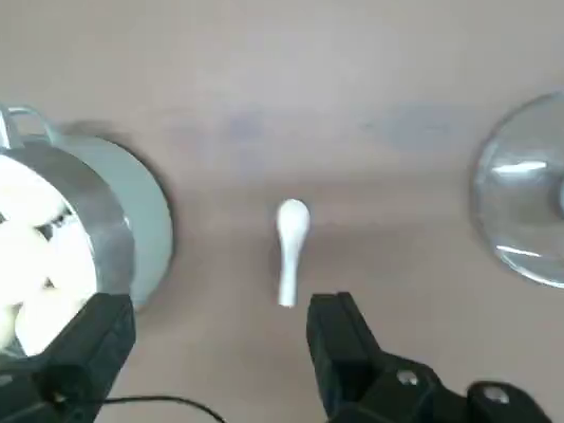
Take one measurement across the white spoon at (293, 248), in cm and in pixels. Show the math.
Real size ≈ 13.2 cm
Endpoints: (293, 200), (293, 305)
Size in pixels = 305 - 200 = 105 px
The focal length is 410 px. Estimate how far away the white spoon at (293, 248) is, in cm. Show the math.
Depth = focal length × real size / size in pixels = 410 × 13.2 / 105 = 51.5 cm
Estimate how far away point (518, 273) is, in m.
0.495
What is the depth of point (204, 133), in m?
0.522
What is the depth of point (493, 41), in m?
0.470
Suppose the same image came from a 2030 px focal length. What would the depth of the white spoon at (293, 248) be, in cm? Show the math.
Depth = focal length × real size / size in pixels = 2030 × 13.2 / 105 = 255.2 cm
